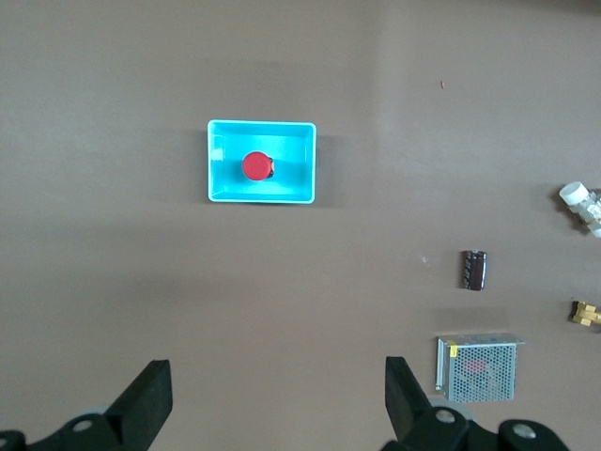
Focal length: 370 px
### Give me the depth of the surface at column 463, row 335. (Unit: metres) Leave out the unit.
0.610

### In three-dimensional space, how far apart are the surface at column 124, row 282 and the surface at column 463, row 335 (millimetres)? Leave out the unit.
563

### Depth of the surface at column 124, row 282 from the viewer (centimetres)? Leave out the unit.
57.4

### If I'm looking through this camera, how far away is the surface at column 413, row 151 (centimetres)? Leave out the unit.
57.0

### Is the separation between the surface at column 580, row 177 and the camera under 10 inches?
No

